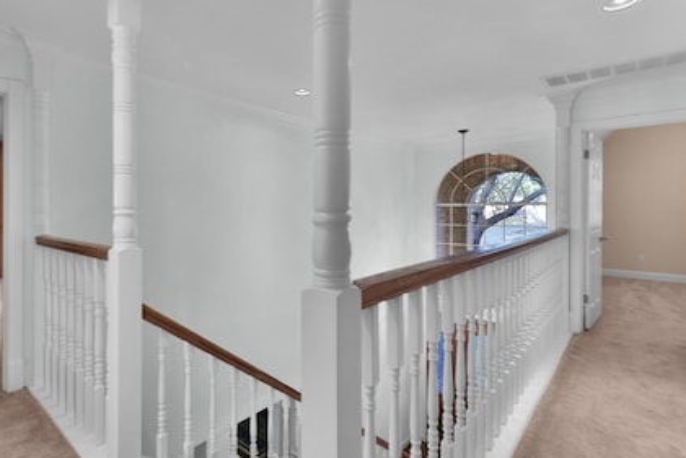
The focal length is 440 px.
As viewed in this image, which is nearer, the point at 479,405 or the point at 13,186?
the point at 479,405

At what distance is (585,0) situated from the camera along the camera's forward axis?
2454mm

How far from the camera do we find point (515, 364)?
251 centimetres

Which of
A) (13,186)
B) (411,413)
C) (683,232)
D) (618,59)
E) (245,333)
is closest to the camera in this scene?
(411,413)

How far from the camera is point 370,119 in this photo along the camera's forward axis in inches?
210

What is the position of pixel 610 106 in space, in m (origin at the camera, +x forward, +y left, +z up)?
(4.11, -2.24, 1.06)

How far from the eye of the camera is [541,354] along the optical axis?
3.23 m

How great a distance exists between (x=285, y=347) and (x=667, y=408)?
3327 mm

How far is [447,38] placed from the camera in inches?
114

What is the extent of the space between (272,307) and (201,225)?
137cm

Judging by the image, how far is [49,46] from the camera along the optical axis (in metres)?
2.53

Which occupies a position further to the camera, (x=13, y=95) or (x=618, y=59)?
(x=618, y=59)

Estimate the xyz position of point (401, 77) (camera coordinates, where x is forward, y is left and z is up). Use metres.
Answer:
(3.73, -0.46, 1.28)

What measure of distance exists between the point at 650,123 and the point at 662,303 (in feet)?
8.32

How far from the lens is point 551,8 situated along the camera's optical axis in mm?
2534

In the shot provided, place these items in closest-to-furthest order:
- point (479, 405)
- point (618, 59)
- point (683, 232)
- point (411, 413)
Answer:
point (411, 413) → point (479, 405) → point (618, 59) → point (683, 232)

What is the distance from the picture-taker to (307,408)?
1.09m

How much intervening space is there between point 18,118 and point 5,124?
3.4 inches

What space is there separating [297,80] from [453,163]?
3929mm

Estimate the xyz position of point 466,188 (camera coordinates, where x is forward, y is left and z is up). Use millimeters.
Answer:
(7135, -1842, 653)

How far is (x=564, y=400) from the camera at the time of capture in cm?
284

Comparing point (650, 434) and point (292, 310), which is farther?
point (292, 310)

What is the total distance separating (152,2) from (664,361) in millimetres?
4213
